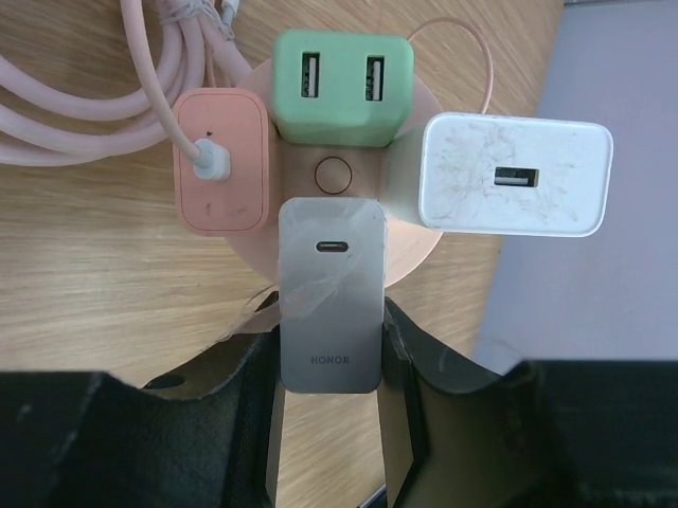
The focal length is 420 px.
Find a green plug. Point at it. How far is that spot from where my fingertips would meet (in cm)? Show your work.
Where the fingertips would meet: at (330, 307), depth ≈ 14.9 cm
Green plug: at (342, 85), depth ≈ 10.8 cm
Ahead = object depth − fingertip depth = 10.8 − 14.9 = -4.1 cm
Right of the fingertips ≈ 0.4 cm
Down from the fingertips ≈ -6.3 cm
Total distance = √(ahead² + right² + down²) = √((-4.1)² + 0.4² + (-6.3)²) = 7.5 cm
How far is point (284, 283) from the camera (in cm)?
11.0
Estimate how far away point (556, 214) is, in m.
0.10
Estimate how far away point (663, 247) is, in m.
0.59
